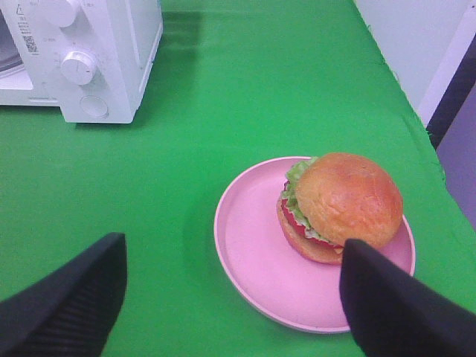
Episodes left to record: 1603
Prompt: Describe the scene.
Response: A pink plate holding a bun-like sandwich with some green filling sits on a green surface. A white object with round knobs stands at the upper left. Dark, blurry gripper fingers show at the bottom edge.

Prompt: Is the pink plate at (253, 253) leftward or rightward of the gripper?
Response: right

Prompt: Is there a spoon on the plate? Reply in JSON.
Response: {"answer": "no"}

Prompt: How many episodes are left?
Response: 1603 episodes

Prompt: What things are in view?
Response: Plate, sandwich, white object with knobs, gripper fingers

